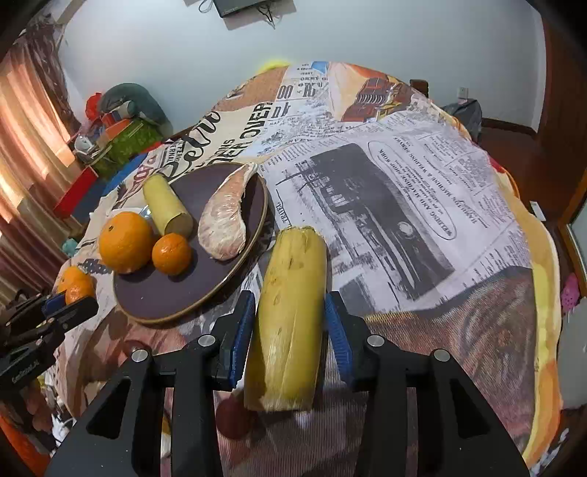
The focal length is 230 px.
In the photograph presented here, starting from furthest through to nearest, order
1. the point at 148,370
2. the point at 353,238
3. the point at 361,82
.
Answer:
the point at 361,82 → the point at 353,238 → the point at 148,370

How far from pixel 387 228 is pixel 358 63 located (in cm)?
137.9

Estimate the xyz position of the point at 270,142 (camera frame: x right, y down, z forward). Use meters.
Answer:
(-0.024, -0.150, 0.316)

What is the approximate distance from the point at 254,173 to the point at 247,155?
0.11m

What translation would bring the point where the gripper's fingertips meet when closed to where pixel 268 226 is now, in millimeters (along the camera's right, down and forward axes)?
(-17, -51, 58)

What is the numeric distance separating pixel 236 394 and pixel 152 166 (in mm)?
440

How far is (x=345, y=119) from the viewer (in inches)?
11.31

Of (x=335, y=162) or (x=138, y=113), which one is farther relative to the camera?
(x=138, y=113)

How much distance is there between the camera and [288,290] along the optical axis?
11.3cm

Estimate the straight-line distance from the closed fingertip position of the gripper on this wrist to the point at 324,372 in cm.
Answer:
4.4

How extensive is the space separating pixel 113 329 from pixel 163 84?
1681 millimetres

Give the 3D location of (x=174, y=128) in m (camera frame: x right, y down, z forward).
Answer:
(-0.871, -0.887, 1.435)

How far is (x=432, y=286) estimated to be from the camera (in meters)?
0.13

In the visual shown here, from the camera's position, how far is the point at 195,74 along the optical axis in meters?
1.09

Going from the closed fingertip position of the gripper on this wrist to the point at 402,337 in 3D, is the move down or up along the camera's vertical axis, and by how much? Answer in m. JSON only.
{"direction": "down", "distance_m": 0.019}

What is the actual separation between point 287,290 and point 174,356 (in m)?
0.06

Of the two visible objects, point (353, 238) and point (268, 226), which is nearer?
point (353, 238)

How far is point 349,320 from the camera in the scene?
0.299 ft

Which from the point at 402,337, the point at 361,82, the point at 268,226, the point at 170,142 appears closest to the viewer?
the point at 402,337

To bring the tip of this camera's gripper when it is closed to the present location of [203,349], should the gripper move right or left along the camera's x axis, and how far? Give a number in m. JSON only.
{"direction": "left", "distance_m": 0.031}

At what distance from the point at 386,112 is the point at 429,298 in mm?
282

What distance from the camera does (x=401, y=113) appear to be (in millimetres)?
270

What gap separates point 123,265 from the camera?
0.585 ft

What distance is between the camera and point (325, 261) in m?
0.14

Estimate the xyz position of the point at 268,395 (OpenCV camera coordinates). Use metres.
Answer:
(-0.008, 0.067, 0.084)

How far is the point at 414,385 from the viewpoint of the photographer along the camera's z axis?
6.1 centimetres

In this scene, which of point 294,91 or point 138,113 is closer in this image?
point 294,91
